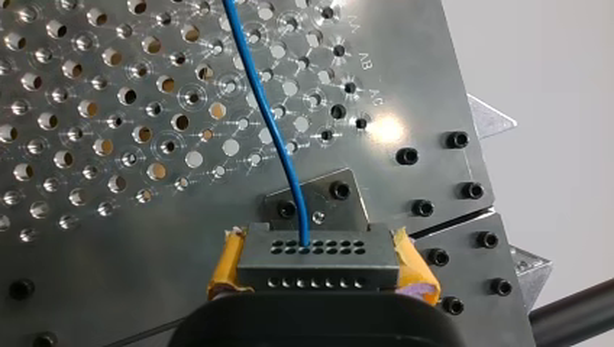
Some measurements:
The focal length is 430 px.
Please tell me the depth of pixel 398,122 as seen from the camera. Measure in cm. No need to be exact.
24 centimeters.

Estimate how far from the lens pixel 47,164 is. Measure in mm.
217 millimeters.

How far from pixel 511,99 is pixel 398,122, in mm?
84 millimeters.

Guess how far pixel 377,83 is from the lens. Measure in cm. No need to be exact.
23 centimeters.

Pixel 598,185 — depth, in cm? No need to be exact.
29 centimeters.

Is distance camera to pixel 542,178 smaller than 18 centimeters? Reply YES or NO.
NO.

